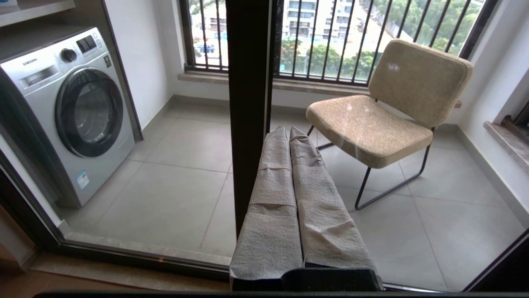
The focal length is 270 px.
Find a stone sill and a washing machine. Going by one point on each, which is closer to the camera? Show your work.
Stone sill: at (517, 148), depth ~ 157.9 cm
Washing machine: at (55, 62), depth ~ 117.1 cm
Comparison: 117.1 < 157.9
Closer: washing machine
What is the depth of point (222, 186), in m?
1.648
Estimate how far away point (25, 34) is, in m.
1.192
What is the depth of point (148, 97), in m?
1.946
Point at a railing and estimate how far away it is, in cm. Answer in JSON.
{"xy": [335, 33], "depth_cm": 197.5}
